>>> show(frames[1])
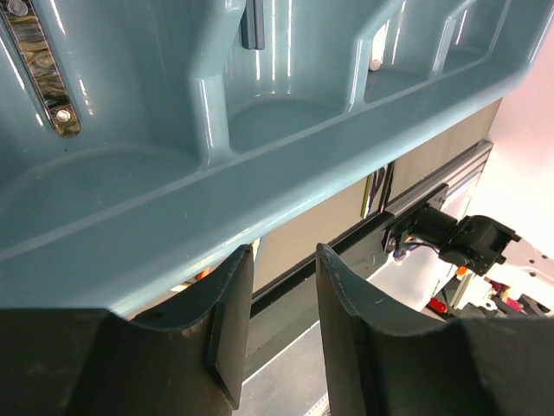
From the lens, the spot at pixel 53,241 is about 14.2 cm away.
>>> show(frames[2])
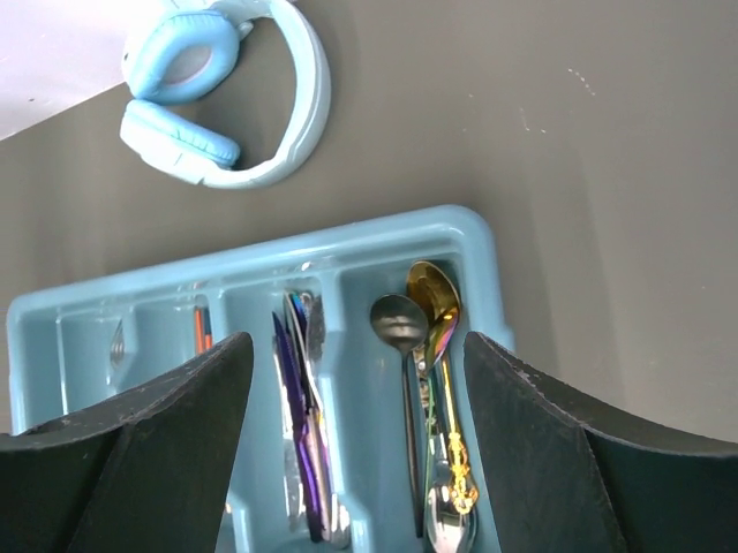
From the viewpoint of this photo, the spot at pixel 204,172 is 41.2 cm away.
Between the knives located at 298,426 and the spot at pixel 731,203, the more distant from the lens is the knives located at 298,426.
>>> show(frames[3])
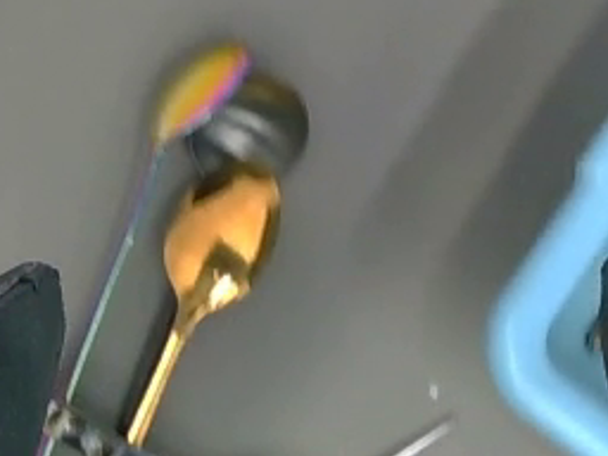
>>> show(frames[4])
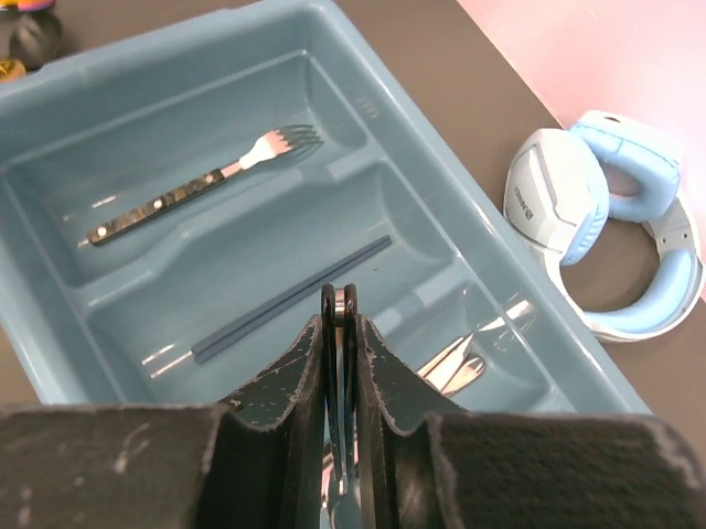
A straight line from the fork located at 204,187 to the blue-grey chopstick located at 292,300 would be 11.8 cm long.
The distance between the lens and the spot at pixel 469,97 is 46.5 cm.
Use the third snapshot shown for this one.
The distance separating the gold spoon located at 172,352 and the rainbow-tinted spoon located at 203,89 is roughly 10.8 cm.
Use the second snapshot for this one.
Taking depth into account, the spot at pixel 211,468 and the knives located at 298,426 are 32.8 cm apart.
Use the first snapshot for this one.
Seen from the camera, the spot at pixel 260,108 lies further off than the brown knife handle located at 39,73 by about 9.0 cm.
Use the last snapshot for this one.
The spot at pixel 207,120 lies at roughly 35.6 cm from the camera.
